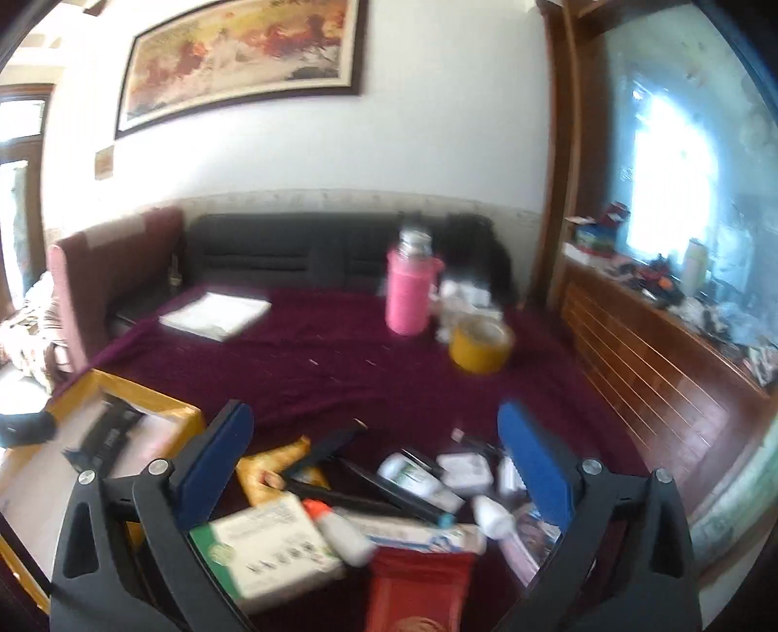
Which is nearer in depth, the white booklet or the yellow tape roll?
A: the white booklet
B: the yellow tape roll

B

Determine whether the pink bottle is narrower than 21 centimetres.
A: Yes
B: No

A

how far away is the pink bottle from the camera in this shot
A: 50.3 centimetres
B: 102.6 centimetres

A

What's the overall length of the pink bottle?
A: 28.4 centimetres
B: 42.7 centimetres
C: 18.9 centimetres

C

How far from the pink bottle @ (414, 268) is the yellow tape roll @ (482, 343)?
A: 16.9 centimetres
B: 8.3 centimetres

A

